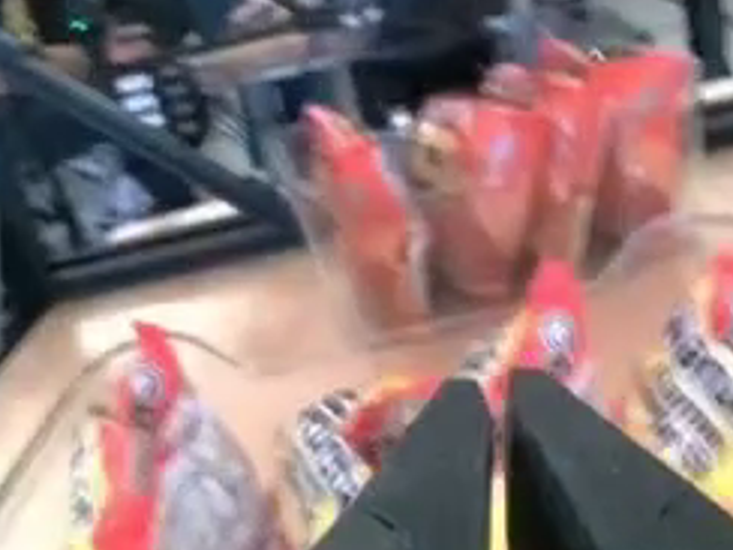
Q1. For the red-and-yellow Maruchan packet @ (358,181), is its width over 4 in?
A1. Nope

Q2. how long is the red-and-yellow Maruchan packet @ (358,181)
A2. 5.5 in

